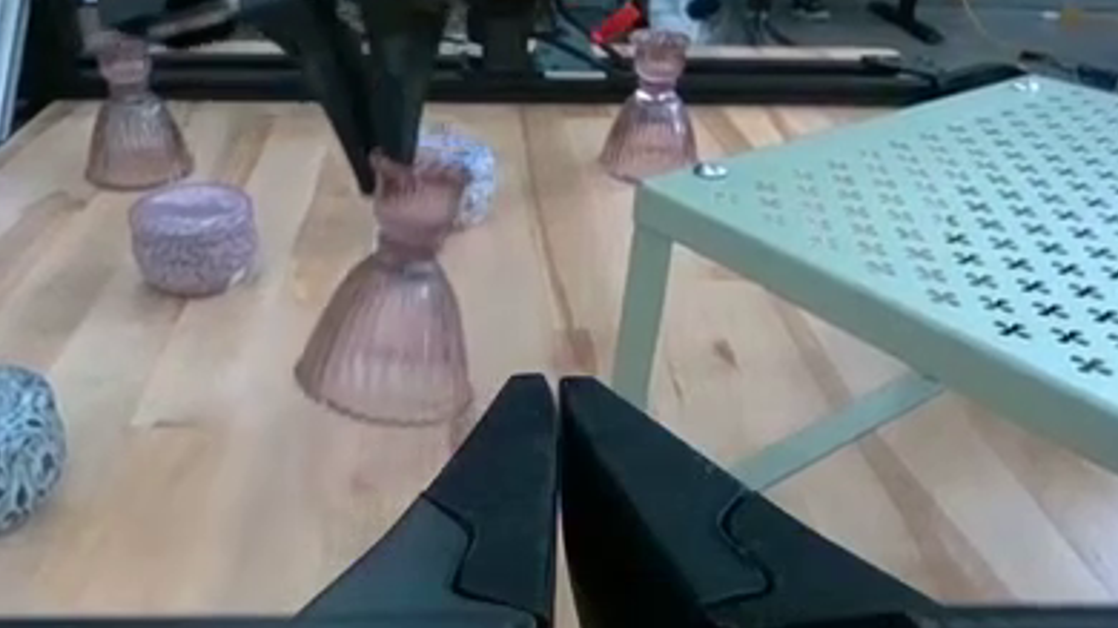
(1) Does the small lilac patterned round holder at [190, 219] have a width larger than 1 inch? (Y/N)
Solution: Y
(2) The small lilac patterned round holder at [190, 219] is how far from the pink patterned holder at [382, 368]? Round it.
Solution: It comes to 5 inches.
